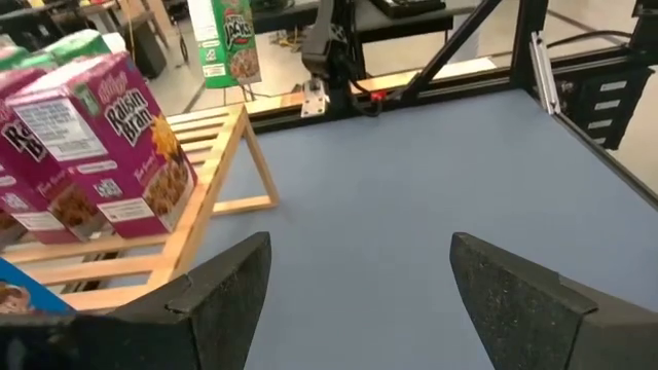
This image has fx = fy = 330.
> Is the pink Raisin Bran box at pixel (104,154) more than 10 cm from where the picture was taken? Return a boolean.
True
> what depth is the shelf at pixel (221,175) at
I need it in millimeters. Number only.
331
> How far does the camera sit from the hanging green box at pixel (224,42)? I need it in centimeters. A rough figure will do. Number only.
41
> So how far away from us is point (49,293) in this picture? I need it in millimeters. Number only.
186
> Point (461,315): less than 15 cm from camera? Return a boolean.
False
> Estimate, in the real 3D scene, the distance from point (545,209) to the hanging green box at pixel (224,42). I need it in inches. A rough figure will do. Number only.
18
